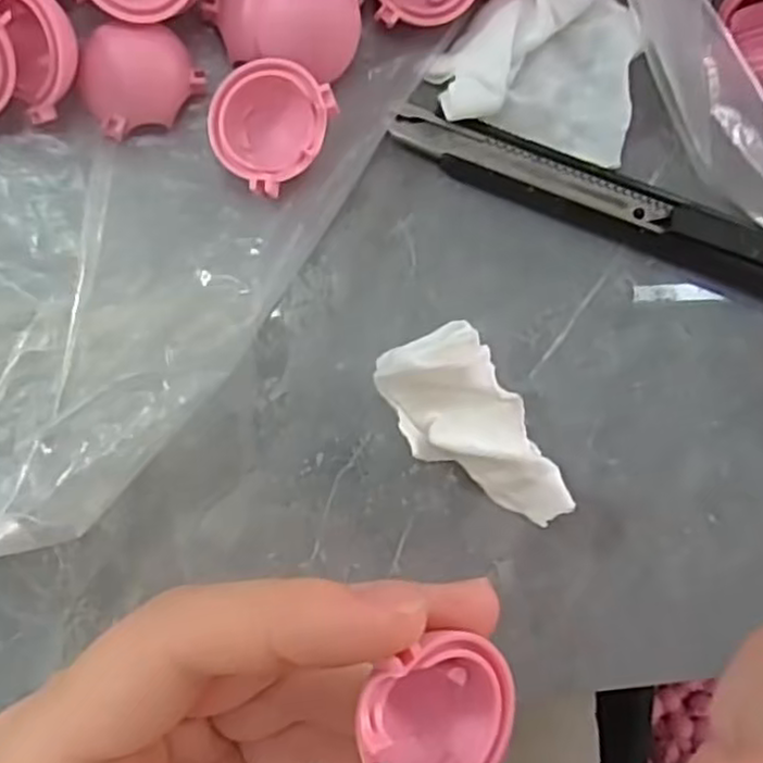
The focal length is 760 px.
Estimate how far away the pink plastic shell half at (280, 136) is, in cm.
19.4
